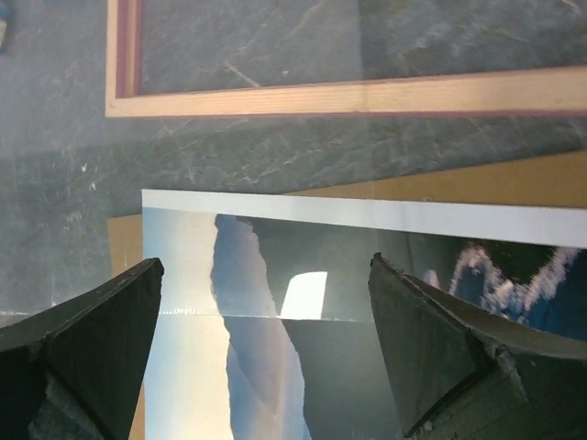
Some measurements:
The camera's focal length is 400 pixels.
Query: Distance of the spot at pixel (410, 300) from the lens?
Result: 0.106 metres.
Query: checking depth order, the spot at pixel (196, 408) or the spot at pixel (428, 333) nearer the camera?
Result: The spot at pixel (428, 333).
Query: Distance between the spot at pixel (196, 408) and the spot at pixel (428, 333) please
Result: 0.282 metres.
Query: does the spot at pixel (116, 359) sit further than 0.2 metres away from the lens
Reply YES or NO.
Result: NO.
